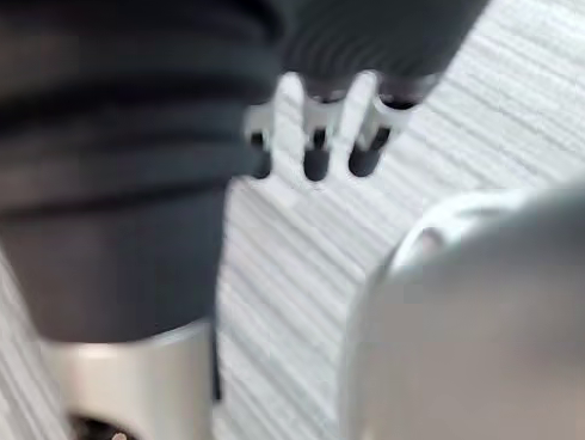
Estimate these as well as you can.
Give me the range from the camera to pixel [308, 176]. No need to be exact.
246 mm
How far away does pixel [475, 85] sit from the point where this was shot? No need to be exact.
613 mm
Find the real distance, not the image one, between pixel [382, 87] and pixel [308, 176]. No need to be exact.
110 mm
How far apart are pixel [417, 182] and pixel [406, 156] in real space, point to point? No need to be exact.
48 mm
